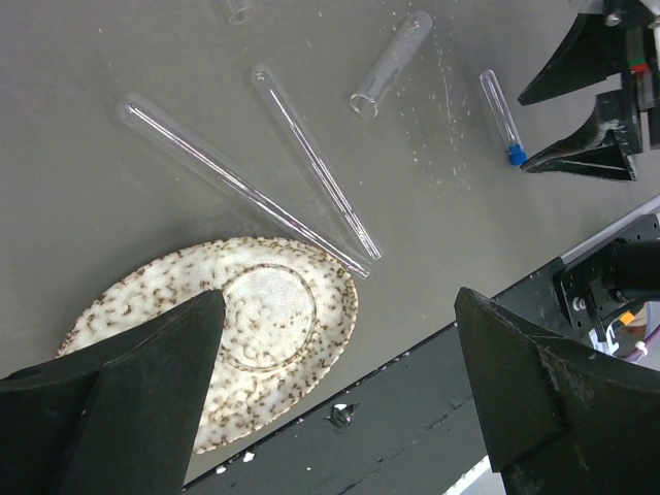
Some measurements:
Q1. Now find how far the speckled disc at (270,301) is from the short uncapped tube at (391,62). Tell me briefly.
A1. Looks like 202 mm.

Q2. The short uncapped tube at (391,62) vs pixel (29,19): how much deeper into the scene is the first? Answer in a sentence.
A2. The gap is 105 mm.

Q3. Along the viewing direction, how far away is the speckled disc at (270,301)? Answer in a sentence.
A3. The depth is 252 mm.

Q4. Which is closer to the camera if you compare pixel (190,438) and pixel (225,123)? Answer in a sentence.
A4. Pixel (190,438) is closest.

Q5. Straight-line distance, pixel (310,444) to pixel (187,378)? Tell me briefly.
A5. 177 mm

